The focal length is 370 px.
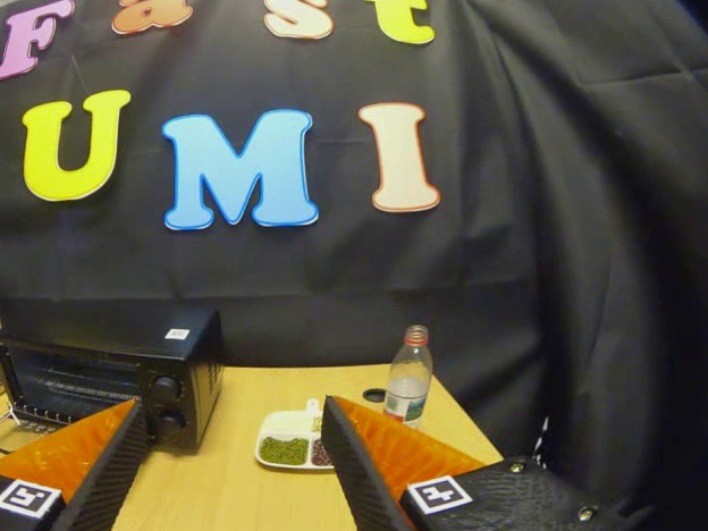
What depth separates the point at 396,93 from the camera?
2.546 feet

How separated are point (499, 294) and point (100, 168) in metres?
0.990

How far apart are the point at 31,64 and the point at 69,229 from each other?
57.6cm

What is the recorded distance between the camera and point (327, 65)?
737 millimetres

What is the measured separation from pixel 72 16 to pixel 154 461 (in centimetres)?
123.6

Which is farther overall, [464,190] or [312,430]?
[464,190]

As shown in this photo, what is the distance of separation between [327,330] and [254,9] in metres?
0.898

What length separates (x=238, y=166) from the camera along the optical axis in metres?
0.707

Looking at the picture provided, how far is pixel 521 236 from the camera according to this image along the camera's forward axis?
2.783 feet

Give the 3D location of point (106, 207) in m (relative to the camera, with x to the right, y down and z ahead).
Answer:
(-0.532, -0.147, 0.655)

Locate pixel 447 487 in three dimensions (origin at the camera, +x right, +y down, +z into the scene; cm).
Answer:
(3.0, 6.3, 7.7)

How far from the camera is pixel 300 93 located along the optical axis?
0.727m

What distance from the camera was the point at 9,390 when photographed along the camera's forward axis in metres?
0.335

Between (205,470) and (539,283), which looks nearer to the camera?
(205,470)

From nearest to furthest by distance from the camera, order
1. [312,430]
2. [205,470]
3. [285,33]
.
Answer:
[205,470]
[312,430]
[285,33]

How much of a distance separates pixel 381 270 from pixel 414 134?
35.4 centimetres

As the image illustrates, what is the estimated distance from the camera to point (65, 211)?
24.82 inches

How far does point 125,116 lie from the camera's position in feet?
2.107

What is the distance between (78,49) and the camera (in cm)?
58.5

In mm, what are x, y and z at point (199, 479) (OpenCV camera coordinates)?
(-172, 323, 372)

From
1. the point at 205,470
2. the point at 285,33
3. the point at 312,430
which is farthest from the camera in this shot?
the point at 285,33

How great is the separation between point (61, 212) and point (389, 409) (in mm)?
814

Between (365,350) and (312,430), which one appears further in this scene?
(365,350)
